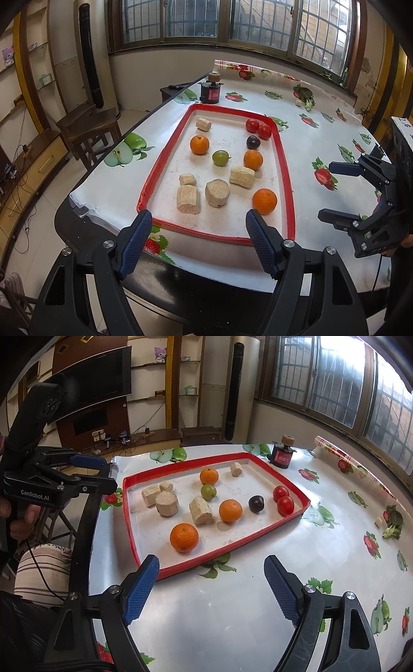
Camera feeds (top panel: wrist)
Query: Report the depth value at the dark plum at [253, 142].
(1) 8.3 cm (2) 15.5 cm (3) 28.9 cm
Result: 3
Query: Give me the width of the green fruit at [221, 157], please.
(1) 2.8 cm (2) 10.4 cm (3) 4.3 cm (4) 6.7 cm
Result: 1
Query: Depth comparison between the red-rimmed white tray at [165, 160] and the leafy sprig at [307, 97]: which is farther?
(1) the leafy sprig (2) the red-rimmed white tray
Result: 1
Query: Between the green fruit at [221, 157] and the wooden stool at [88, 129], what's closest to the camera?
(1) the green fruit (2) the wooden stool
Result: 1
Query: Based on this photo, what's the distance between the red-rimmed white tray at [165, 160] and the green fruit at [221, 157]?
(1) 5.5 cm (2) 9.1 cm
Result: 2
